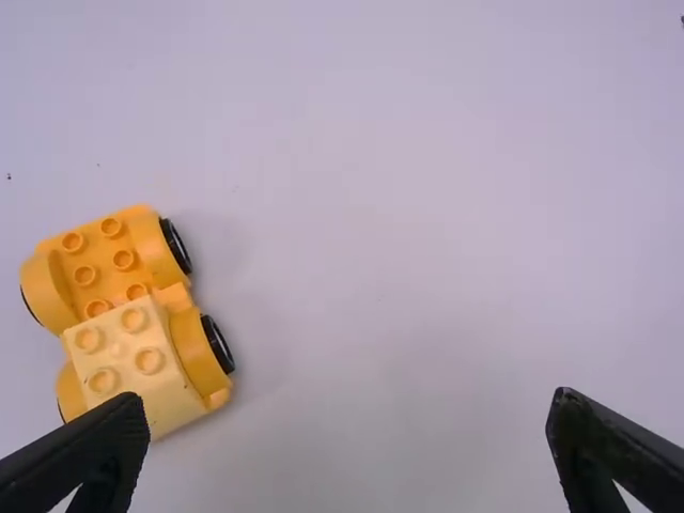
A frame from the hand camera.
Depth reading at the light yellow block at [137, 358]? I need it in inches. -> 5.7 inches
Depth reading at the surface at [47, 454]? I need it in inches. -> 2.6 inches
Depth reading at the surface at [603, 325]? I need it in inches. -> 8.3 inches
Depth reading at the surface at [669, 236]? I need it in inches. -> 9.1 inches
